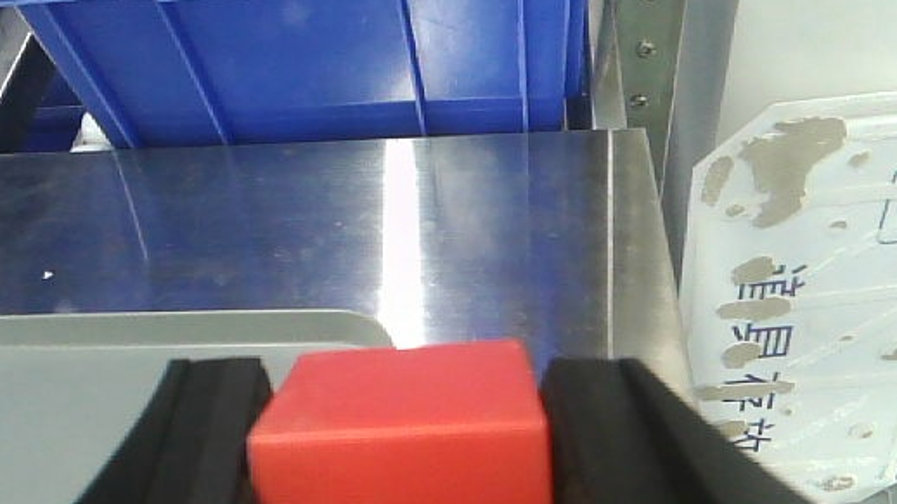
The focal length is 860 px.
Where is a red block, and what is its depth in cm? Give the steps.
Pixel: (404, 475)
Edge pixels: (260, 499), (549, 485)
Size in the image = sqrt((549 - 260)^2 + (499 - 485)^2) = 289 px
Physical size: about 3.2 cm
Depth = focal length * physical size / size in the image = 860 * 3.2 / 289 = 9.5 cm
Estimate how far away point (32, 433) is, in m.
0.419
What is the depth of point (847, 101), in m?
0.769
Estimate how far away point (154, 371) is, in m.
0.435
